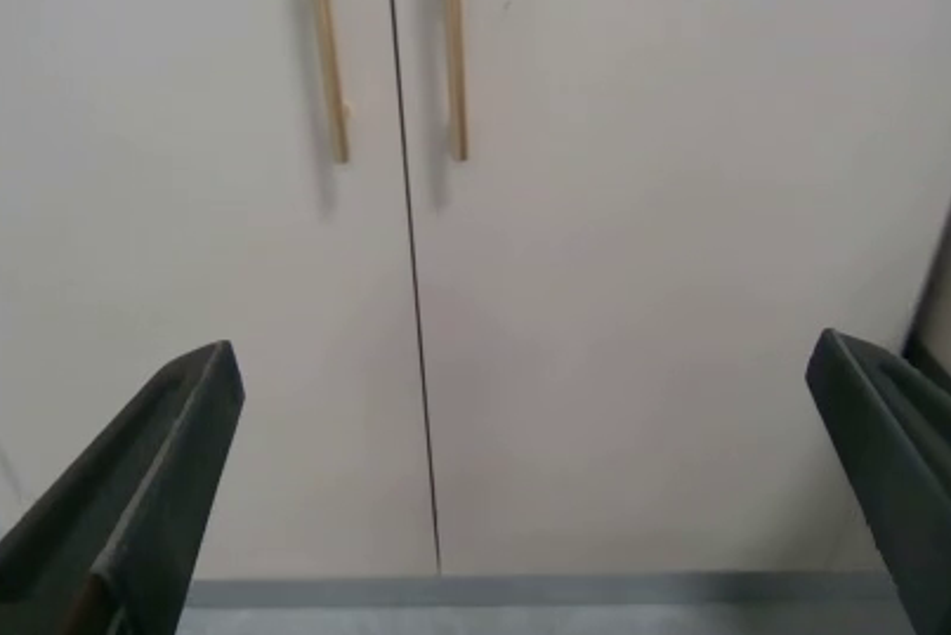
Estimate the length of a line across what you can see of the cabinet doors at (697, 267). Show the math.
Actual size: about 41.5 cm
Edge pixels: (418, 267), (928, 267)
Apparent size = 928 - 418 = 510 px
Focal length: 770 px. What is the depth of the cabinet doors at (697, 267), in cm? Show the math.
Distance from the camera = focal length * actual size / apparent size = 770 * 41.5 / 510 = 62.7 cm
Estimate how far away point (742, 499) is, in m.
0.78
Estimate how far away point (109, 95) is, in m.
0.52
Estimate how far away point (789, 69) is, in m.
0.53
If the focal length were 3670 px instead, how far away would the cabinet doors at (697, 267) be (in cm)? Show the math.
Distance from the camera = focal length * actual size / apparent size = 3670 * 41.5 / 510 = 298.6 cm
